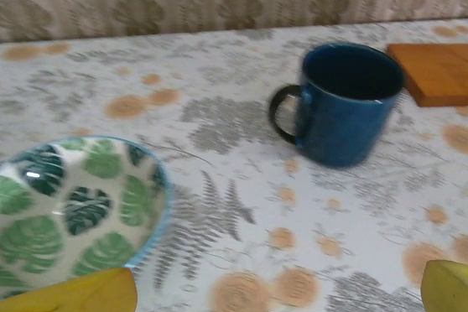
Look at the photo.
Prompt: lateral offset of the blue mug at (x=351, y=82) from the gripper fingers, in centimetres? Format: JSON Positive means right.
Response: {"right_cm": 7.4}

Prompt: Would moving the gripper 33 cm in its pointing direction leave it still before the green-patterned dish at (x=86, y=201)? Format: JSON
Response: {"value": false}

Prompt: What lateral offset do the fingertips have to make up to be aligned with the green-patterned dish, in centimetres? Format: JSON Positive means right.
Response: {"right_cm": -14.6}

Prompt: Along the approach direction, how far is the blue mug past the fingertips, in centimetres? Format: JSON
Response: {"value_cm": 24.8}

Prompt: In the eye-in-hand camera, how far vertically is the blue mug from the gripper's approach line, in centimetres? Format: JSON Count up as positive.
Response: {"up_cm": 0.2}

